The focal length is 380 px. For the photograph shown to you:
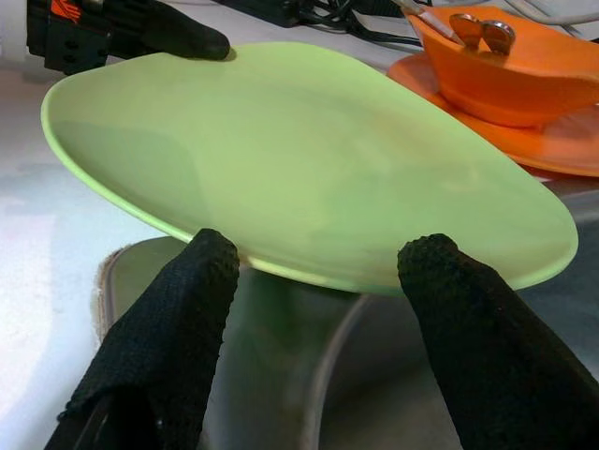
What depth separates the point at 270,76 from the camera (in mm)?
246

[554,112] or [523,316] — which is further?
[554,112]

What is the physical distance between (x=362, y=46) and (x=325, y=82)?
19.1 centimetres

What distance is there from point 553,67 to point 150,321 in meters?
0.39

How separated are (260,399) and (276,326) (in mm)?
25

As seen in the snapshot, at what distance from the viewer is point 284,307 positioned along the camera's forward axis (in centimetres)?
13.1

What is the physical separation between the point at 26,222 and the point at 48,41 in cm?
10.1

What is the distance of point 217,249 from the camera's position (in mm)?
90

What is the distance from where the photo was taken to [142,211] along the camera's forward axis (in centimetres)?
12.2

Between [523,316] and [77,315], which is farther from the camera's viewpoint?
[77,315]

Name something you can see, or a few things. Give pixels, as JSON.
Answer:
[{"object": "plate", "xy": [309, 151]}]

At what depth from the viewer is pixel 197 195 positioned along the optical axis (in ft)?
0.47

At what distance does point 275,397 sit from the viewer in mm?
109

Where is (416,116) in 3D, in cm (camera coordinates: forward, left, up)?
(25.1, -7.9, 7.0)

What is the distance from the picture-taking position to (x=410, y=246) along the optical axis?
0.10 metres

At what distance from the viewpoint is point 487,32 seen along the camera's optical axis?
0.22 meters

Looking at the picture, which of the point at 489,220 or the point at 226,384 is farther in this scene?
the point at 489,220

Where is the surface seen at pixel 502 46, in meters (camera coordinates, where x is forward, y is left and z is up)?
(0.227, -0.124, 0.106)
